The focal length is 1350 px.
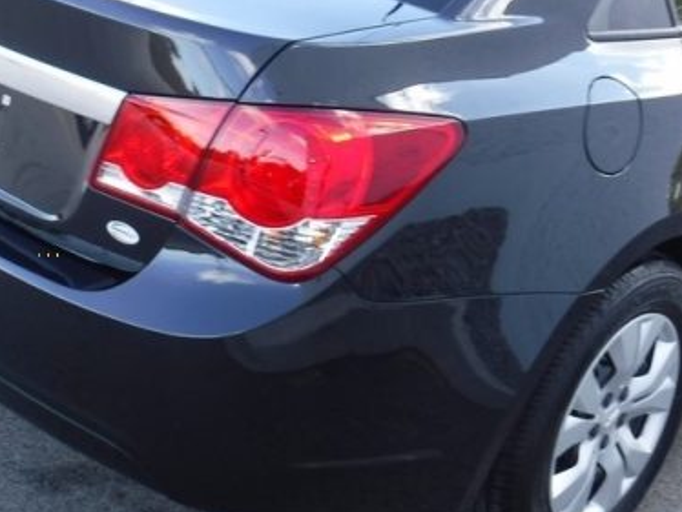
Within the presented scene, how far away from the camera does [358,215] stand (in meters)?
2.29

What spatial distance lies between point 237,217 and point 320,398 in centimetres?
34

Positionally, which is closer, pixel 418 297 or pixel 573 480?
pixel 418 297

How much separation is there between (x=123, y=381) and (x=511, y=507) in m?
0.85

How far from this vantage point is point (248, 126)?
2.27 meters

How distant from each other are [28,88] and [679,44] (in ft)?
4.51

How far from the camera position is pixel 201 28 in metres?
2.35

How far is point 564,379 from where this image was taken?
8.77 feet

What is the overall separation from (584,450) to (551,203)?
654 mm

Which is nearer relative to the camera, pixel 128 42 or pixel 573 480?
pixel 128 42

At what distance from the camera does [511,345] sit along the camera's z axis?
2.53m

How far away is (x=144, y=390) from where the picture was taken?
2374mm

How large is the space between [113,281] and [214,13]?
51cm

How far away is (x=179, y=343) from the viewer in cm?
231

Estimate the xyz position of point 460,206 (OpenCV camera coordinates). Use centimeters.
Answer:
(21, -9, 239)

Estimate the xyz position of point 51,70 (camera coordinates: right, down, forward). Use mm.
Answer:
(-520, -335, 2441)

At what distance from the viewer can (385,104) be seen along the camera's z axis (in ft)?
7.60

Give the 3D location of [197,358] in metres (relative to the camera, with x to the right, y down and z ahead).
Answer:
(-0.24, 0.17, 2.31)

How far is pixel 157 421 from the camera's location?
2386 millimetres

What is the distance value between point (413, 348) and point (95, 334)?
1.82ft
